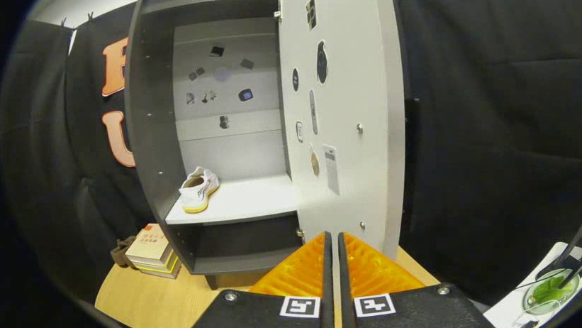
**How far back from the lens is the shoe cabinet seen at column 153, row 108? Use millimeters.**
488 mm

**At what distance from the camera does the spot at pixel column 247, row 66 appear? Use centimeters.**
67.6 cm

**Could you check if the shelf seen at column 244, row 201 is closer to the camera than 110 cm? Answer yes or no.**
Yes

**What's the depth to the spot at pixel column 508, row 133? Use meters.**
0.530 m

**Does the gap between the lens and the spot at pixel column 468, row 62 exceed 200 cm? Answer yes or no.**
No

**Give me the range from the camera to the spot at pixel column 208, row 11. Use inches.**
18.3 in

